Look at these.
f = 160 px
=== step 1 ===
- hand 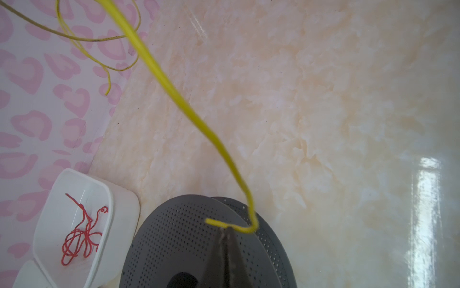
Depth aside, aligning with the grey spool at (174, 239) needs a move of 54 mm to the left and 83 mm down.
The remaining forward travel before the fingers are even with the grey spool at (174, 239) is 56 mm.
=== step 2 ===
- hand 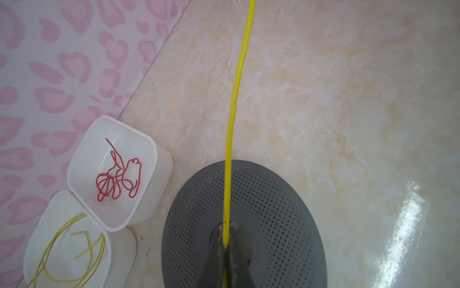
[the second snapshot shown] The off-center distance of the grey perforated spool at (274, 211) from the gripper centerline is 59 mm to the right.
